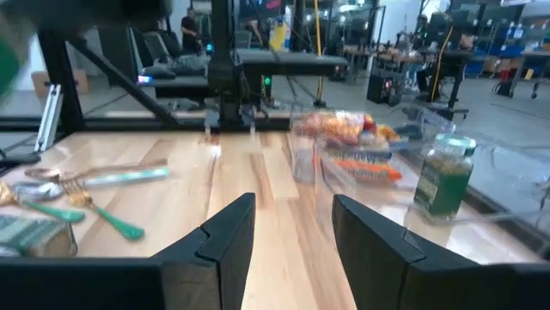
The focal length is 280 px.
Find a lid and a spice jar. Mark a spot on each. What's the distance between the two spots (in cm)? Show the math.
Lid: pixel (453, 145), depth ≈ 31.1 cm
Spice jar: pixel (448, 167), depth ≈ 31.1 cm
Offset across the image ≈ 2.6 cm
Depth offset = 31.1 - 31.1 = 0.0 cm
Total distance = √(offset across the image² + depth offset²) = √(2.6² + 0.0²) = 2.6 cm
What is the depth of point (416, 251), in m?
0.062
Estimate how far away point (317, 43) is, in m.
1.331
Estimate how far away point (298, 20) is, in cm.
128.6
